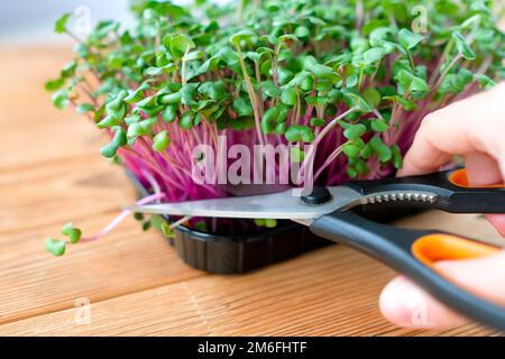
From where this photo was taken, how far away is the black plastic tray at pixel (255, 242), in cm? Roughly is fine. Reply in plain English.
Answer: Looking through the camera, the black plastic tray at pixel (255, 242) is about 40 cm away.
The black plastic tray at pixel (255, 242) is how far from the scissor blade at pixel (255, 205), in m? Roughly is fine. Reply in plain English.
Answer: The distance of the scissor blade at pixel (255, 205) from the black plastic tray at pixel (255, 242) is about 0.03 m.
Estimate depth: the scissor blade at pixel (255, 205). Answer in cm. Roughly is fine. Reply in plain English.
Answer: The scissor blade at pixel (255, 205) has a depth from the camera of 38 cm.
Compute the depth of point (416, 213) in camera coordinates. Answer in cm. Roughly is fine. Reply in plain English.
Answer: The camera sees point (416, 213) at a depth of 46 cm.
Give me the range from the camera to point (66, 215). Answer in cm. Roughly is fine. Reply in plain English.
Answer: From where the picture was taken, point (66, 215) is about 48 cm away.
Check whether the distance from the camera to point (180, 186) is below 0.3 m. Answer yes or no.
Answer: no
